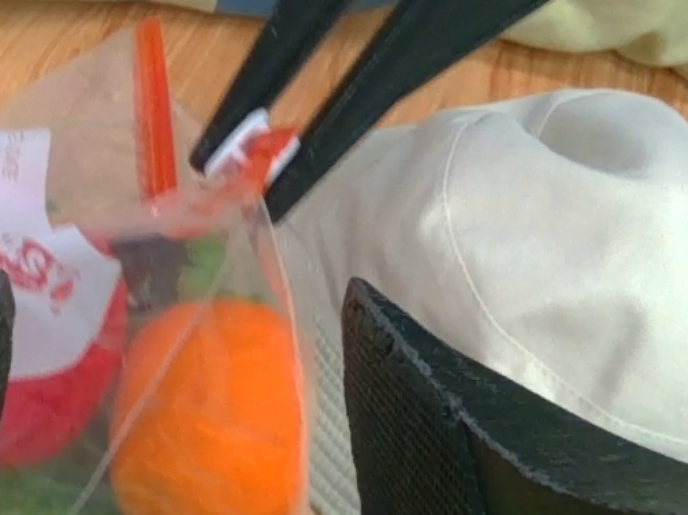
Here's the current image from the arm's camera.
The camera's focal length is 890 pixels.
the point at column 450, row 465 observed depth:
0.100 meters.
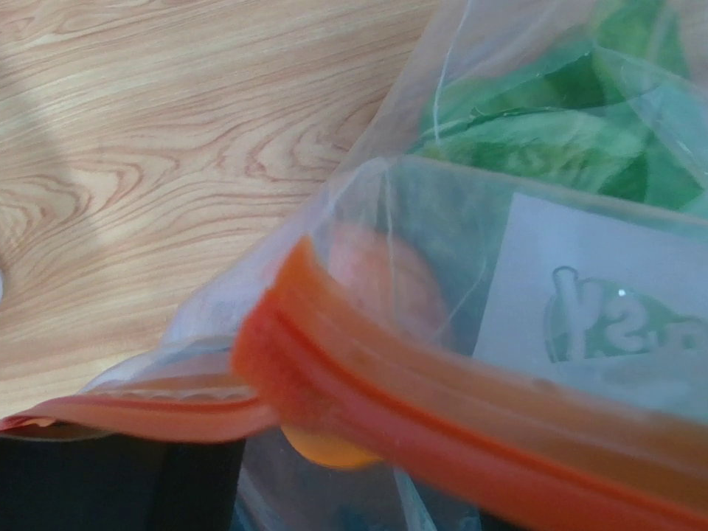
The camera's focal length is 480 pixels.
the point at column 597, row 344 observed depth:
0.190 meters.
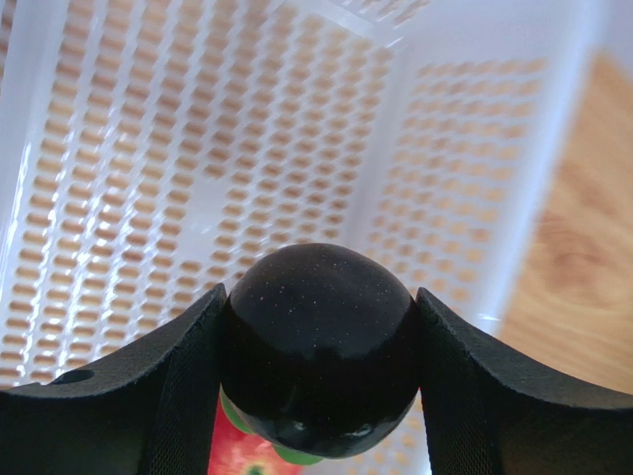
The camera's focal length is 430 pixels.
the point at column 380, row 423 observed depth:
0.113 meters.
